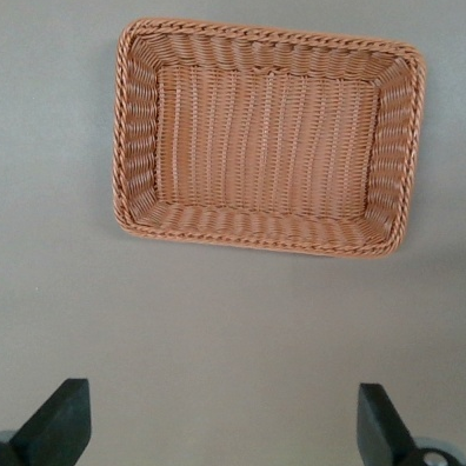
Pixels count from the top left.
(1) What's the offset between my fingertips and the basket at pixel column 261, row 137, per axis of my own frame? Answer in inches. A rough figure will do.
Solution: right: 1 inch, up: 6 inches, forward: 14 inches
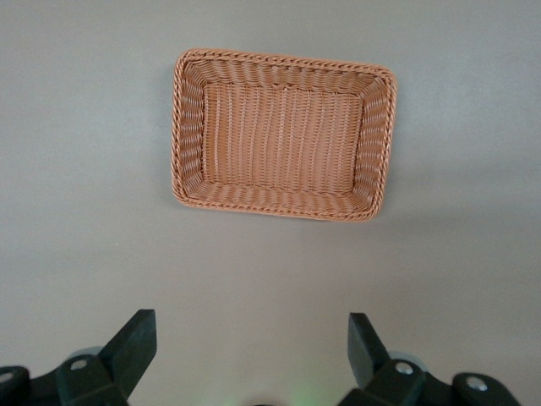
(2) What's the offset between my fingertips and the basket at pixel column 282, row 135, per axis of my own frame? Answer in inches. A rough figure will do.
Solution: right: 1 inch, up: 6 inches, forward: 14 inches
